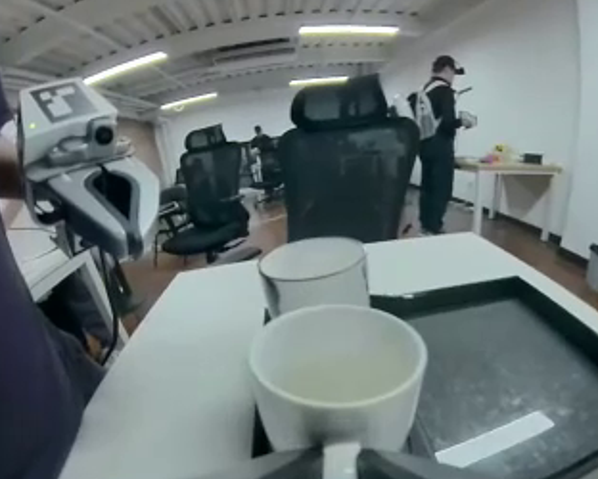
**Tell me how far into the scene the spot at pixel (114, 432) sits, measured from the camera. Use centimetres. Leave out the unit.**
21.0

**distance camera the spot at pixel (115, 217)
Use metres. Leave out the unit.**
0.218

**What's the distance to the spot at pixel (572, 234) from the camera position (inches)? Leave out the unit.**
79.6

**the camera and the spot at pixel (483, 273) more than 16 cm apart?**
Yes.

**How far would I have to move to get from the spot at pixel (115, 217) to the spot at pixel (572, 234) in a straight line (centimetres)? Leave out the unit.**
318.4

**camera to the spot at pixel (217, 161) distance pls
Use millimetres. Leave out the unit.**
2282

